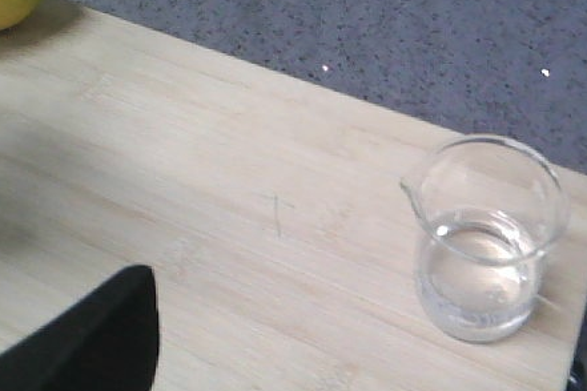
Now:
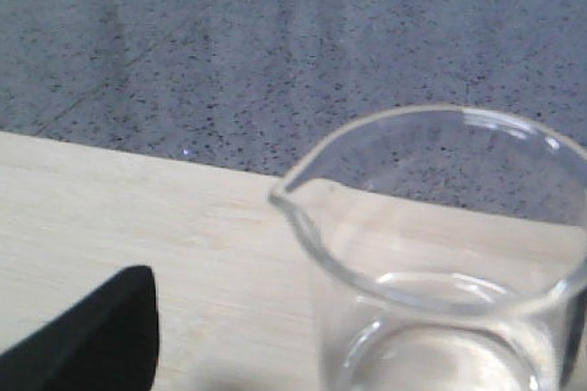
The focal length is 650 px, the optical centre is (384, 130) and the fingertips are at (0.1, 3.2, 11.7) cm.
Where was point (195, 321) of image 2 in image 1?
[343, 206]
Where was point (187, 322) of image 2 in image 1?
[339, 206]
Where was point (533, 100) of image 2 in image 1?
[584, 46]
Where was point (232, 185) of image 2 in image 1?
[361, 113]
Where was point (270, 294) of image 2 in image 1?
[385, 196]
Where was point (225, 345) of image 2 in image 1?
[361, 224]
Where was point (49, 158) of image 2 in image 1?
[244, 77]
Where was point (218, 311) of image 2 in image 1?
[357, 202]
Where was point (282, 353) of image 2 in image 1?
[392, 233]
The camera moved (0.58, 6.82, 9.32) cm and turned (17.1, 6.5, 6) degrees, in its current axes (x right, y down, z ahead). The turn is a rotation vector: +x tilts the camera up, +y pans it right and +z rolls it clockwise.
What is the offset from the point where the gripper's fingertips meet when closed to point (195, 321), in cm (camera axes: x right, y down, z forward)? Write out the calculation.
In image 1: (343, 206)
Lens distortion: small
Corrected for the turn = (343, 206) rotated by (-17.1, -6.5, -6) degrees = (281, 427)
Disparity in y = 427 - 321 = 106 px
Pixels from centre = 427 - 130 = 297 px
Depth = (focal length * move down - pixels from centre * move ahead) / disparity = (650 * 6.82 - 297 * 9.32) / 106 = (4433 - 2768.04) / 106 = 1664.96 / 106 = 15.7 cm
Right of the camera = (x - centre x) * depth / focal length = (195 - 384) * 15.7 / 650 = -4.6 cm
Down from the camera = (y - centre y) * depth / focal length = (321 - 130) * 15.7 / 650 = 4.6 cm
Offset = (right, down, depth) - fingertips = (-4.6, 4.6, 15.7) - (0.1, 3.2, 11.7) = (-4.7, 1.4, 4.0) cm
Between the fingers? no
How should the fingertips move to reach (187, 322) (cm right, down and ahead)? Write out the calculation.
In image 1: (339, 206)
Lens distortion: small
Corrected for the turn = (339, 206) rotated by (-17.1, -6.5, -6) degrees = (276, 428)
Disparity in y = 428 - 322 = 106 px
Pixels from centre = 428 - 130 = 298 px
Depth = (focal length * move down - pixels from centre * move ahead) / disparity = (650 * 6.82 - 298 * 9.32) / 106 = (4433 - 2777.36) / 106 = 1655.64 / 106 = 15.6 cm
Right of the camera = (x - centre x) * depth / focal length = (187 - 384) * 15.6 / 650 = -4.7 cm
Down from the camera = (y - centre y) * depth / focal length = (322 - 130) * 15.6 / 650 = 4.6 cm
Offset = (right, down, depth) - fingertips = (-4.7, 4.6, 15.6) - (0.1, 3.2, 11.7) = (-4.8, 1.4, 3.9) cm
Between the fingers? no
